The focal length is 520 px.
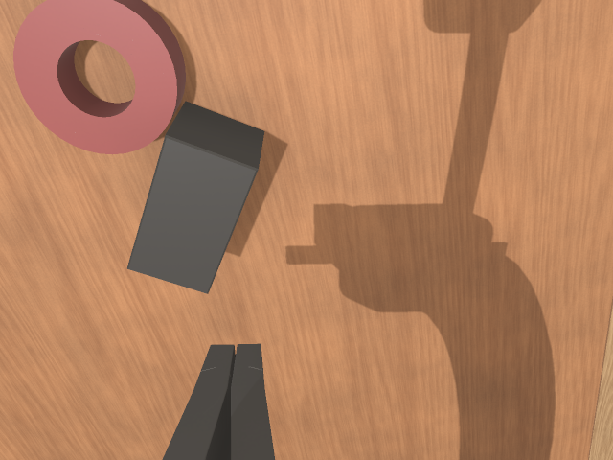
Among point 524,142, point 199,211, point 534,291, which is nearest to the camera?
point 199,211

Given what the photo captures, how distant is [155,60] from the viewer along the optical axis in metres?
0.211

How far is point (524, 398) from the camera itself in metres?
0.347

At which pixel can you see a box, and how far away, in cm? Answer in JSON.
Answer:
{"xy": [195, 196], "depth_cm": 21.7}

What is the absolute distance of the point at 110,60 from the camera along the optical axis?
0.230 meters

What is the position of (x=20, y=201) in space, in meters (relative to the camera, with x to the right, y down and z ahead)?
(-0.148, -0.015, 0.267)

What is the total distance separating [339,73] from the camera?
9.19 inches

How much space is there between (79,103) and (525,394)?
0.315 m

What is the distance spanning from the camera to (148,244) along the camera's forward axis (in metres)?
0.230

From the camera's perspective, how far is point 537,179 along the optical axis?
262mm

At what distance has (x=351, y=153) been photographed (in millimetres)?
254

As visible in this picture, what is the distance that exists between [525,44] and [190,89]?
149 mm

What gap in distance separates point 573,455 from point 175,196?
0.344 meters

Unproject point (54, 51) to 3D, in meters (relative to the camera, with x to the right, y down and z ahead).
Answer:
(-0.102, -0.072, 0.209)

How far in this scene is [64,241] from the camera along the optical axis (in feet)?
0.918

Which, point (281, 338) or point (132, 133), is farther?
point (281, 338)

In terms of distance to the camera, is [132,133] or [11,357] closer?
[132,133]

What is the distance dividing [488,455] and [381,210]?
0.225 m
